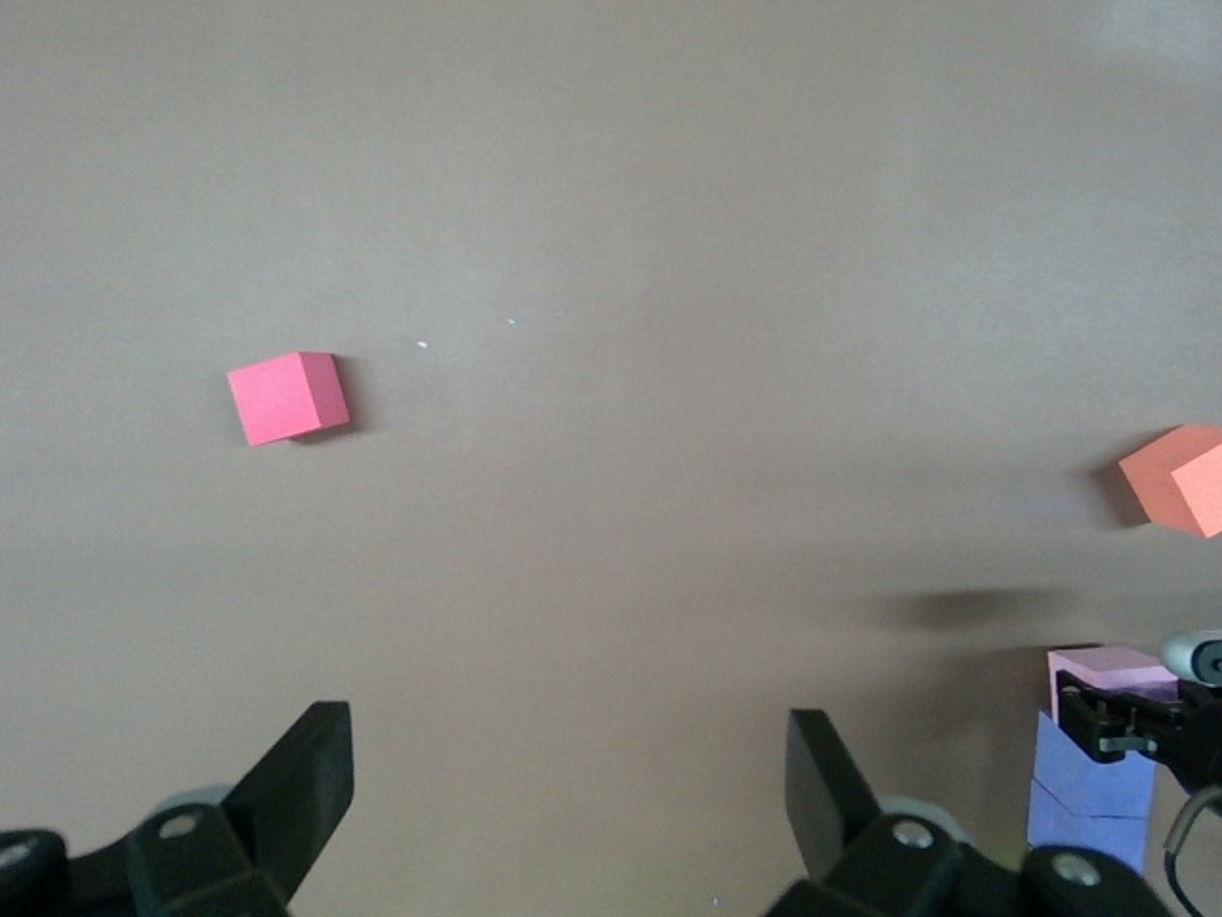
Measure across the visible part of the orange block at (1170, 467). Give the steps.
True size ≈ 7.4 cm
Opposite edges: (1170, 432), (1170, 526)
Apparent size = 526 − 432 = 94 px
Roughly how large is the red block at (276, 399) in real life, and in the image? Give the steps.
True size ≈ 7.7 cm
Opposite edges: (239, 410), (338, 382)
Apparent size = √((338 − 239)² + (410 − 382)²) = 103 px
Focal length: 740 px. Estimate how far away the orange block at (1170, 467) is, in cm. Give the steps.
Depth = focal length × true size / apparent size = 740 × 7.4 / 94 = 58.3 cm
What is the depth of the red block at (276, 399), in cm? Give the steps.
Depth = focal length × true size / apparent size = 740 × 7.7 / 103 = 55.3 cm
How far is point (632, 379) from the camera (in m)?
0.611
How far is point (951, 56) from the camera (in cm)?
57.1
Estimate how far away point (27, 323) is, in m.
0.626
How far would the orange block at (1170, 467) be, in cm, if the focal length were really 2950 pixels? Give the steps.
Depth = focal length × true size / apparent size = 2950 × 7.4 / 94 = 232.2 cm
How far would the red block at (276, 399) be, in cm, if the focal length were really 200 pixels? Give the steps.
Depth = focal length × true size / apparent size = 200 × 7.7 / 103 = 15.0 cm
